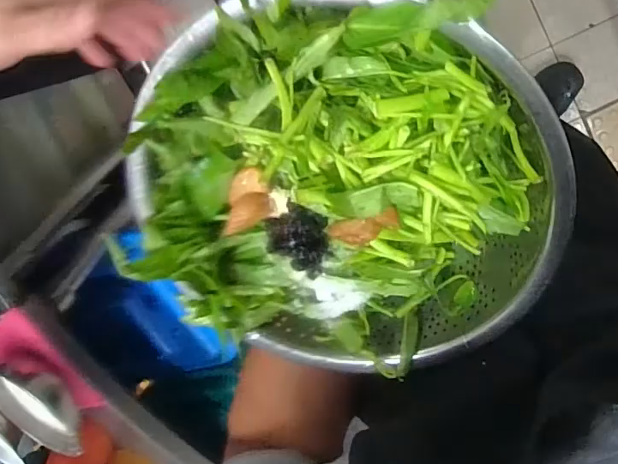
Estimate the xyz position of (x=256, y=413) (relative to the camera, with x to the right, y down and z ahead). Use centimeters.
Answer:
(-4.9, 14.0, 39.5)

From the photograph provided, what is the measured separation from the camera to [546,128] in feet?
0.701

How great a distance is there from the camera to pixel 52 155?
2.904ft

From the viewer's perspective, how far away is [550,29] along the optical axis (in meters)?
1.038

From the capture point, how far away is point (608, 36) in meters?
1.007

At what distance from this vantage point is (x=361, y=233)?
0.770 feet

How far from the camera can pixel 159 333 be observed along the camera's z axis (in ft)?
3.130

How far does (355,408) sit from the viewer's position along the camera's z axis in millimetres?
409

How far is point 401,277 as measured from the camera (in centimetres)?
25.4

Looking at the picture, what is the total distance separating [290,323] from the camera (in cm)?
34.3
